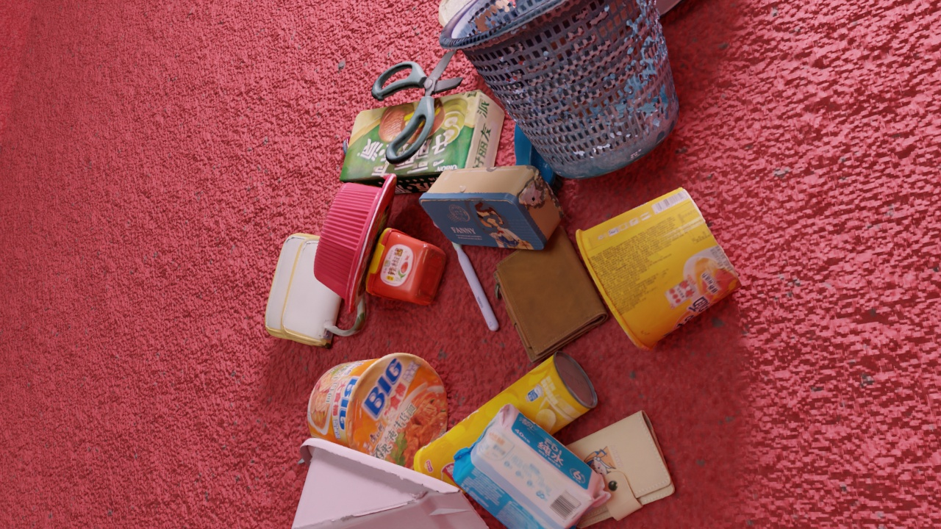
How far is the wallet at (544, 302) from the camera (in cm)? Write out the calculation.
Edge pixels: (515, 250), (566, 345)
Actual size ~ 12.3 cm
Size in the image = sqrt((566 - 515)**2 + (345 - 250)**2) = 108 px
Focal length ~ 670 px
Distance from the camera = focal length * actual size / size in the image = 670 * 12.3 / 108 = 76.3 cm
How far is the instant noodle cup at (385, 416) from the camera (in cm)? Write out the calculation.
Edge pixels: (307, 409), (447, 409)
Actual size ~ 17.0 cm
Size in the image = 447 - 307 = 140 px
Distance from the camera = focal length * actual size / size in the image = 670 * 17.0 / 140 = 81.4 cm
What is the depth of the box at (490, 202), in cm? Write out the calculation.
Edge pixels: (420, 205), (560, 205)
Actual size ~ 16.6 cm
Size in the image = 560 - 420 = 140 px
Distance from the camera = focal length * actual size / size in the image = 670 * 16.6 / 140 = 79.4 cm
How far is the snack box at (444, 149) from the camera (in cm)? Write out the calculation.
Edge pixels: (343, 160), (502, 131)
Actual size ~ 22.4 cm
Size in the image = sqrt((502 - 343)**2 + (160 - 131)**2) = 162 px
Distance from the camera = focal length * actual size / size in the image = 670 * 22.4 / 162 = 92.6 cm
